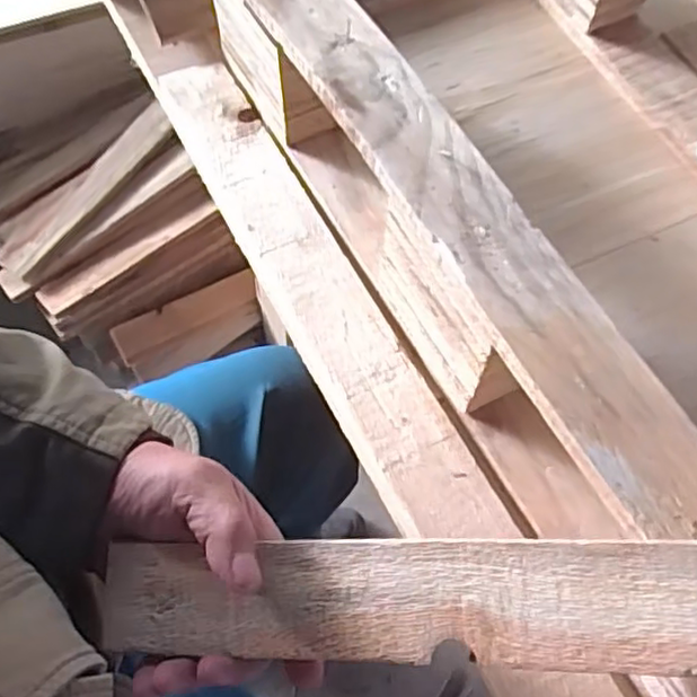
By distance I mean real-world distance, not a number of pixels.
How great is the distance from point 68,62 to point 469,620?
52.34 inches

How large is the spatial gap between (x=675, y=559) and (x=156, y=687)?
246 millimetres

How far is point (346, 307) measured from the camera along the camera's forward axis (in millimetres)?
532

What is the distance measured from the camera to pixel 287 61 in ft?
1.753

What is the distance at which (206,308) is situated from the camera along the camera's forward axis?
116.8 centimetres

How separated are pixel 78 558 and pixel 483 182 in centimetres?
31.8

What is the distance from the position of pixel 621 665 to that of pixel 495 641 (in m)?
0.056

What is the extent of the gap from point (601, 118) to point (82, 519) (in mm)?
540

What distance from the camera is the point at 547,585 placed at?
0.327 meters

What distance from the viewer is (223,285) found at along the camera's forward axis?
116.7cm

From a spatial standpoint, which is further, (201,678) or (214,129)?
(214,129)

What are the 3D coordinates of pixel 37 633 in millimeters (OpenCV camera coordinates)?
(-129, 118, 290)

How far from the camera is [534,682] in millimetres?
403

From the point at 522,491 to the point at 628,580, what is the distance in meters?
0.151

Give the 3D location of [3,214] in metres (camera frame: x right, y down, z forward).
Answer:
(-0.565, -0.212, 1.228)

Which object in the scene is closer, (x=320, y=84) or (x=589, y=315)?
(x=589, y=315)

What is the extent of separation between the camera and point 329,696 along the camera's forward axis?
3.291 feet

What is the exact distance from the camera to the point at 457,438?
48.4 cm

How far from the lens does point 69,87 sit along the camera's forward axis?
54.53 inches

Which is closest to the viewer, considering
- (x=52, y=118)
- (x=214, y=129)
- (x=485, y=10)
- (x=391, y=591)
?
(x=391, y=591)

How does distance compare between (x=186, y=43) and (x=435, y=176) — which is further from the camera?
(x=186, y=43)

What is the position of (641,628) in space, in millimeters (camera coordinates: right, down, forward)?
(130, 126, 316)

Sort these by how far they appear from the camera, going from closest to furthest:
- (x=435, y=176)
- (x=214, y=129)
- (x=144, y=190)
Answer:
1. (x=435, y=176)
2. (x=214, y=129)
3. (x=144, y=190)
